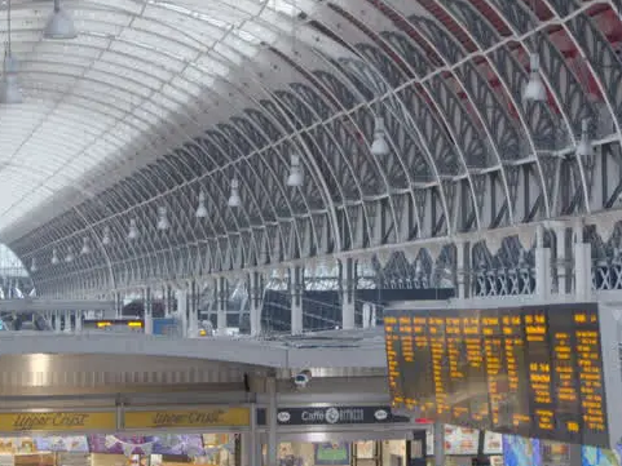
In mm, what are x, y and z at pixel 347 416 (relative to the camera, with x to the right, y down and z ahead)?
(495, 2505, 23785)

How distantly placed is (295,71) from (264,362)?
1533 inches

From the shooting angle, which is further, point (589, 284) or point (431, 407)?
point (589, 284)

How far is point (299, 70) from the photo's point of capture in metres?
60.5

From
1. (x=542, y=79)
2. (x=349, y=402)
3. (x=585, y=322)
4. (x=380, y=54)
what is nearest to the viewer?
(x=585, y=322)

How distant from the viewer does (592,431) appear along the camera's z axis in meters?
15.0

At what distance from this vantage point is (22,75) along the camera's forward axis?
76889 millimetres

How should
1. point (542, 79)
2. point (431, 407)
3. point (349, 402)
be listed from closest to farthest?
1. point (431, 407)
2. point (349, 402)
3. point (542, 79)

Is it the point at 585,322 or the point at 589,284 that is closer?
the point at 585,322

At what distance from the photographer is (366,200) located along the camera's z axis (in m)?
64.0

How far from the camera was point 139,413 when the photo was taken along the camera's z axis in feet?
76.5

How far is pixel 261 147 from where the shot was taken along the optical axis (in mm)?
72957

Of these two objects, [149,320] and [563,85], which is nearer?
[563,85]

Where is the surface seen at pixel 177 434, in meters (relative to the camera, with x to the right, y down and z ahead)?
(-1.79, 2.71, 23.45)

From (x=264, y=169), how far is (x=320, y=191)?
5.99m

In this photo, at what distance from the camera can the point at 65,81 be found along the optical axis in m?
77.7

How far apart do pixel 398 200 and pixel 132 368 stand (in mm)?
39393

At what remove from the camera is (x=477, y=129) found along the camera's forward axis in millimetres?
53712

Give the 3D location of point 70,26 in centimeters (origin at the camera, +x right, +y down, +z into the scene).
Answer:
(-446, -384, 3239)

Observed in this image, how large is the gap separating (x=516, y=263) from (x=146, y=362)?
53221 millimetres

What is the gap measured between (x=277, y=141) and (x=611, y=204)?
26.3 metres

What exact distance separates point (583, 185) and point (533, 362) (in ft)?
96.1

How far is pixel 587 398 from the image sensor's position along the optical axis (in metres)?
15.1
